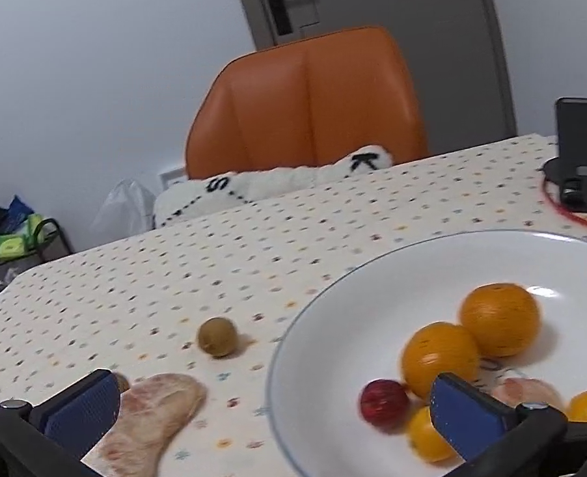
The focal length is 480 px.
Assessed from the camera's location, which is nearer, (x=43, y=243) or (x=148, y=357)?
(x=148, y=357)

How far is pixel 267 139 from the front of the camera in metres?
0.909

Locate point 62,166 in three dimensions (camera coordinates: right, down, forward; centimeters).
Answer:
(-93.6, -30.0, 181.5)

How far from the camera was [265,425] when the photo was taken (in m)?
0.252

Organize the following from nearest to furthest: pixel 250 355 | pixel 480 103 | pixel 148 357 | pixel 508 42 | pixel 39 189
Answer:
pixel 250 355 < pixel 148 357 < pixel 508 42 < pixel 480 103 < pixel 39 189

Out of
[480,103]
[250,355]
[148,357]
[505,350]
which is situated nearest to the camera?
[505,350]

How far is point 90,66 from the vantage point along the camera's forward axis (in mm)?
1654

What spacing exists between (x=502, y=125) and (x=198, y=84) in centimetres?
116.4

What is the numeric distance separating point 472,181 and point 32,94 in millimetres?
1803

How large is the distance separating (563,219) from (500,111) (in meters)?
1.552

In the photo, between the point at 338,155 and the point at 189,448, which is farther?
the point at 338,155

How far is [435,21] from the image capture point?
5.197ft

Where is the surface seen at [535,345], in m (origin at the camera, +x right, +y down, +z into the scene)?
(0.132, 0.056, 0.236)

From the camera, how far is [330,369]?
0.828 feet

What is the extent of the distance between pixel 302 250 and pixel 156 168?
4.997ft

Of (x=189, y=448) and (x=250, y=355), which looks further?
(x=250, y=355)

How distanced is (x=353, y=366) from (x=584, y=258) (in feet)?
0.487

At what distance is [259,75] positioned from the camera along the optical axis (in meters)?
0.898

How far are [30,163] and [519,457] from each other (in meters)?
2.103

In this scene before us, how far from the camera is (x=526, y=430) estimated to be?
0.077m

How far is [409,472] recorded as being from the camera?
0.635 feet

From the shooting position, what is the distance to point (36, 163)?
1.805 m

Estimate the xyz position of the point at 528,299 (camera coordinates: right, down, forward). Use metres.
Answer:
(0.119, 0.030, 0.224)
